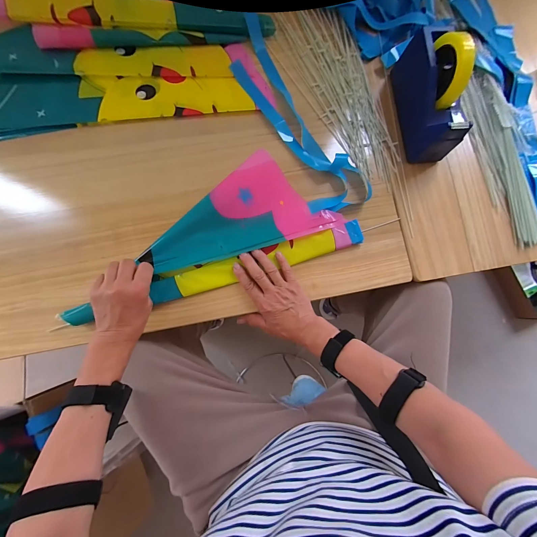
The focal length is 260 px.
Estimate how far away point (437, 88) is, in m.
0.432
